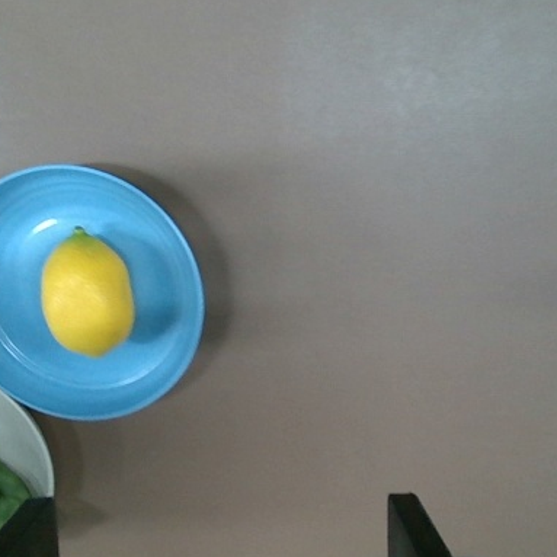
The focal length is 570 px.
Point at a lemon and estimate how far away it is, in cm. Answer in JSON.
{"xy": [87, 301], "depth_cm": 37.4}
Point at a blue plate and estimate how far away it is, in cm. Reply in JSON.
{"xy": [6, 233], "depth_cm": 41.7}
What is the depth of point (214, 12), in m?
0.378
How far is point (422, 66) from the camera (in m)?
0.378
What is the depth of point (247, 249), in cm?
42.2
